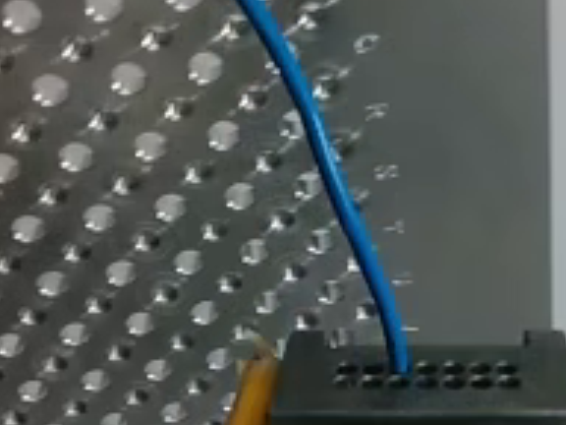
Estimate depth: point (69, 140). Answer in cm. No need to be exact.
From the look of it, point (69, 140) is 25 cm from the camera.
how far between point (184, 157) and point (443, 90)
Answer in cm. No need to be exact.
In the real scene, point (184, 157) and point (443, 90) are separated by 7 cm, point to point.
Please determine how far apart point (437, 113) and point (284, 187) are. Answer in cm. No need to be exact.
Point (284, 187) lies at a distance from point (437, 113) of about 5 cm.
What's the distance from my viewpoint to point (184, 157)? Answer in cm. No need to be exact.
The camera sees point (184, 157) at a depth of 26 cm.
